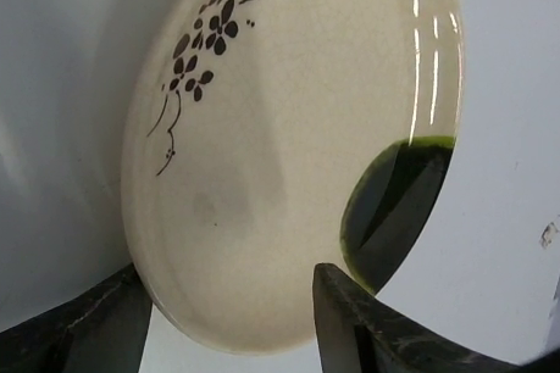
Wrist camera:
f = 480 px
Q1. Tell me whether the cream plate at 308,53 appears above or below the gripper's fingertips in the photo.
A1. above

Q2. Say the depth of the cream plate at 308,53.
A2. 152 mm

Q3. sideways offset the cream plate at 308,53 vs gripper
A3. 25 mm right

